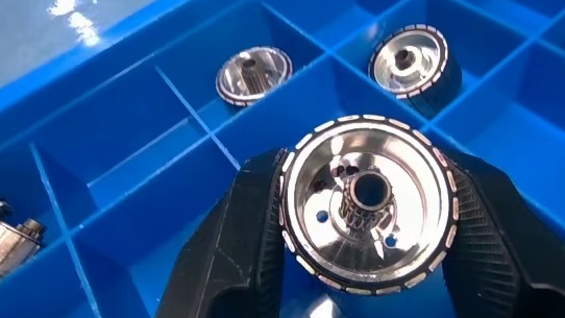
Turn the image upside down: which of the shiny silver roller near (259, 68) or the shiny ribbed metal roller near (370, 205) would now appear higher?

the shiny ribbed metal roller

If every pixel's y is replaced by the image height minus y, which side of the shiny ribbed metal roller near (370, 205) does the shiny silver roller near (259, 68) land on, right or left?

left

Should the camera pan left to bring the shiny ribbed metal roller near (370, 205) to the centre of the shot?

no

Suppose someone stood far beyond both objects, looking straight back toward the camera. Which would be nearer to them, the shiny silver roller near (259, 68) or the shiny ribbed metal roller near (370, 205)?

the shiny silver roller

